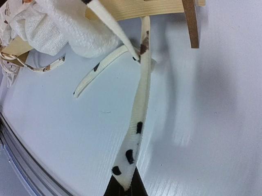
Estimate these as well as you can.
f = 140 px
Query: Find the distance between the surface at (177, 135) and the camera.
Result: 134 mm
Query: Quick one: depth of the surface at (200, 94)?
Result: 132 mm
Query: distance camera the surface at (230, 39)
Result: 123 mm
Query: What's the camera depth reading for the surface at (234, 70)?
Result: 118 mm
